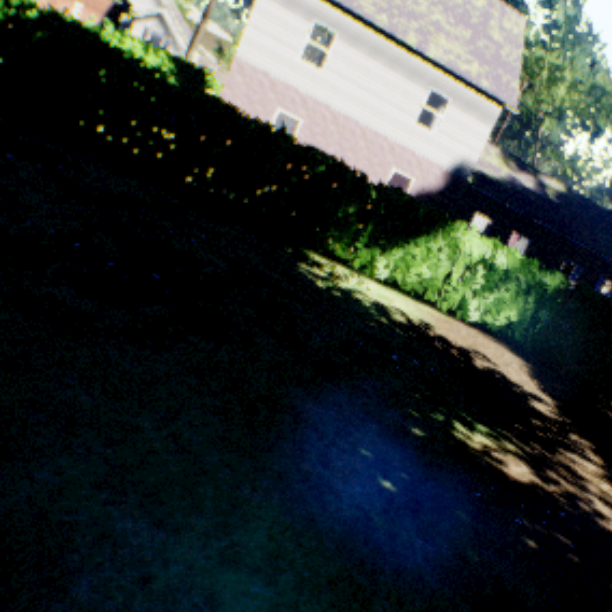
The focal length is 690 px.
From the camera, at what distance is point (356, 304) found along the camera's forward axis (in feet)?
46.5

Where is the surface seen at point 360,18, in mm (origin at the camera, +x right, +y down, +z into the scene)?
(2331, -10832, 28020)

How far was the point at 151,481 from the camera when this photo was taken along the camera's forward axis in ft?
17.5

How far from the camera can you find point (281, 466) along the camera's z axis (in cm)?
633

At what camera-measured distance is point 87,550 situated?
438 cm

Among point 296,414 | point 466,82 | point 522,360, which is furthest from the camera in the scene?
point 466,82

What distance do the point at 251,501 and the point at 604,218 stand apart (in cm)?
3282

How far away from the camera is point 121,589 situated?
4.15 metres

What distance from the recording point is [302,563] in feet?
16.4

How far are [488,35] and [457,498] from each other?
28.3 meters

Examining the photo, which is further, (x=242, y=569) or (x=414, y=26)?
(x=414, y=26)

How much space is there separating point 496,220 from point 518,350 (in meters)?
13.9

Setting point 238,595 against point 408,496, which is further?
point 408,496

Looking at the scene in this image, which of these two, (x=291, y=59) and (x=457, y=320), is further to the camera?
(x=291, y=59)

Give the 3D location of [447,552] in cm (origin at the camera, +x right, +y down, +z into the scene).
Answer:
(125, 222, 591)

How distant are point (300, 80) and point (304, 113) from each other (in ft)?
3.82

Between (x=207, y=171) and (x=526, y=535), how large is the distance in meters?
12.1

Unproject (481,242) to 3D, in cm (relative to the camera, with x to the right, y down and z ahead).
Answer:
(437, -159, 1693)

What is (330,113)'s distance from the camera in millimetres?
29092

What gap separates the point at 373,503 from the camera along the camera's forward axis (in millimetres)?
6308

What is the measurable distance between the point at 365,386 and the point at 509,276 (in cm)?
894

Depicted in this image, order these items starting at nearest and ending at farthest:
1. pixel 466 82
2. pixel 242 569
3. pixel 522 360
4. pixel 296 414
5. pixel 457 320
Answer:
pixel 242 569, pixel 296 414, pixel 522 360, pixel 457 320, pixel 466 82

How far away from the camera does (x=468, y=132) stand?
29322mm
